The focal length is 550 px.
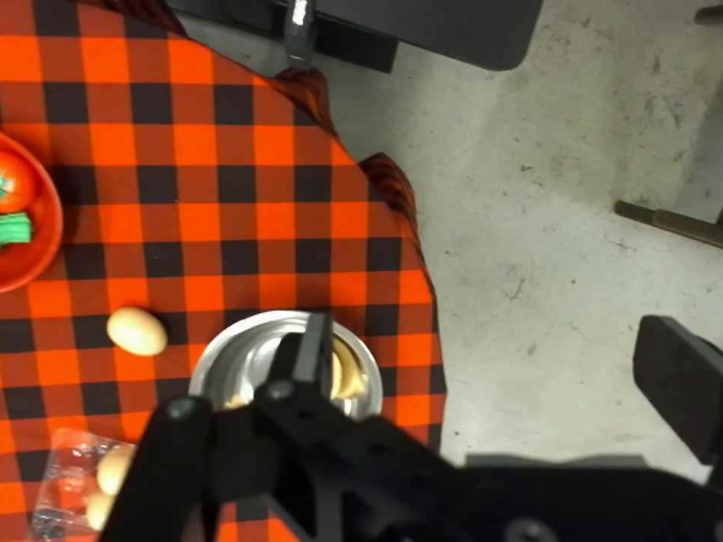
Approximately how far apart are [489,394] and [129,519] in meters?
1.543

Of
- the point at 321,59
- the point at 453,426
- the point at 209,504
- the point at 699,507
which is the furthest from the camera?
the point at 453,426

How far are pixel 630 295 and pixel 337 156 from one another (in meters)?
1.199

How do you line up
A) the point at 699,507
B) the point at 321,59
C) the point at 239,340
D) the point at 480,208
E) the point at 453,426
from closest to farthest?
the point at 699,507 → the point at 239,340 → the point at 321,59 → the point at 480,208 → the point at 453,426

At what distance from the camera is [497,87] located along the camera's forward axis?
1308mm

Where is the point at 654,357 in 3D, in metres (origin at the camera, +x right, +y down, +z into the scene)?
(0.080, 0.024, 0.149)

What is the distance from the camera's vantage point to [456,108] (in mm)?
1311

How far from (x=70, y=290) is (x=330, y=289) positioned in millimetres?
279

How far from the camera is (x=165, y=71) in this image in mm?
554

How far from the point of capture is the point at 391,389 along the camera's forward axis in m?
0.674

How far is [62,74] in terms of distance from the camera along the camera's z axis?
546 millimetres

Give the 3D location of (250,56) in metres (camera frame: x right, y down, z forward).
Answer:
(-0.249, -0.482, 1.251)

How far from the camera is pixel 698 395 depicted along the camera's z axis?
129 millimetres

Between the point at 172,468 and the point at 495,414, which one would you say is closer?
the point at 172,468

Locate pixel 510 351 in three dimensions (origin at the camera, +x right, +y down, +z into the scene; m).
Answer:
(0.410, 0.223, 1.509)

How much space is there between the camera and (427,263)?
141.2 cm

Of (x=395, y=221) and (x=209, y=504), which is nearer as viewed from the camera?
(x=209, y=504)

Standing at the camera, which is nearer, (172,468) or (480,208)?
(172,468)

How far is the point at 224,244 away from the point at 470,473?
0.550 meters

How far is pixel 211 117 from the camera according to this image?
22.45 inches

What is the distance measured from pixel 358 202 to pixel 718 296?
1371 mm

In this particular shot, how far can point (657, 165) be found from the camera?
55.12 inches

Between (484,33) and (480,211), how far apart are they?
35.78 inches
